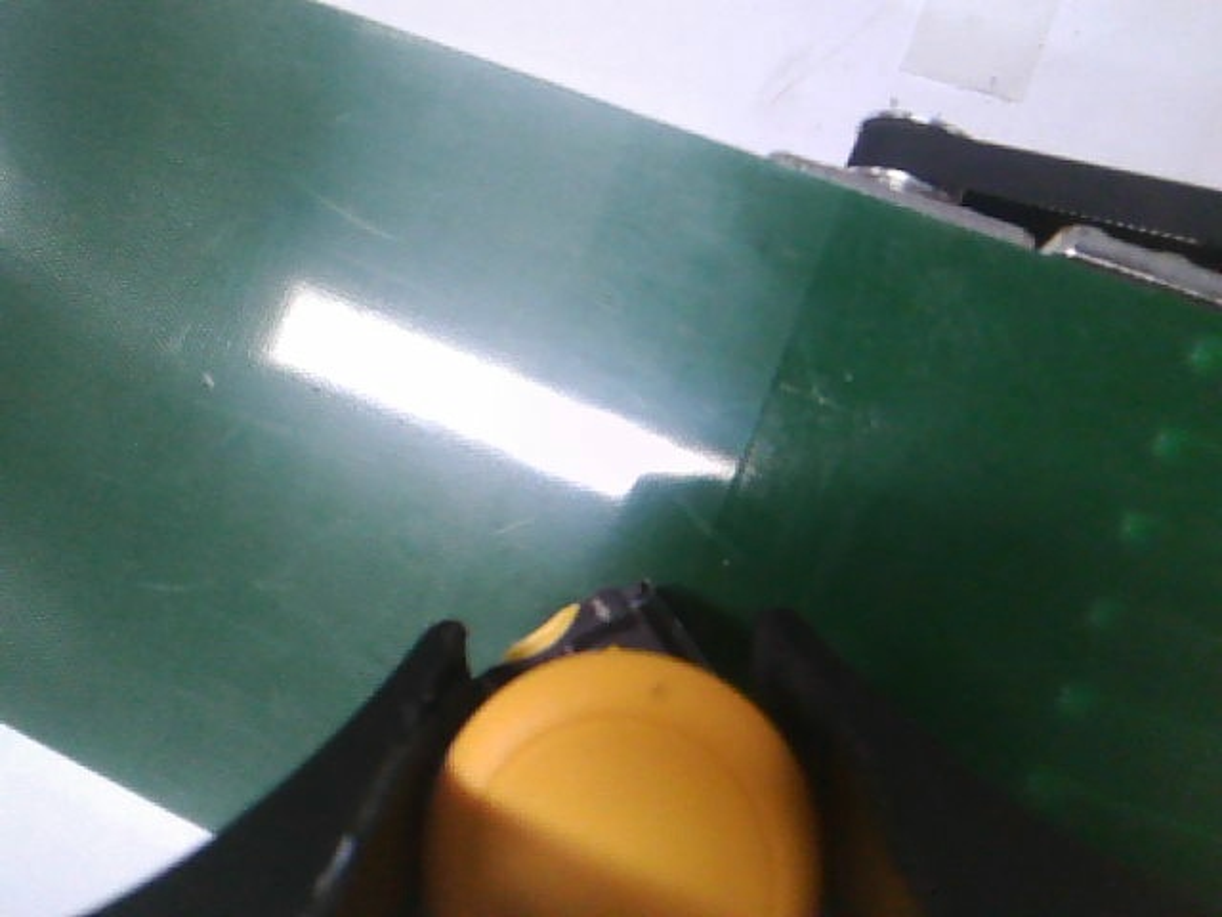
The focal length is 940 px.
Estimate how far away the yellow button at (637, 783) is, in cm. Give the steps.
True size ≈ 3.4 cm
Edges: (438, 783), (804, 783)
Size in the image = 804 − 438 = 366 px
Depth = focal length × true size / size in the image = 940 × 3.4 / 366 = 8.7 cm
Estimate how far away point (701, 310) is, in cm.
16.4
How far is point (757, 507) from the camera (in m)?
0.16
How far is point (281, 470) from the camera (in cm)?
17.2
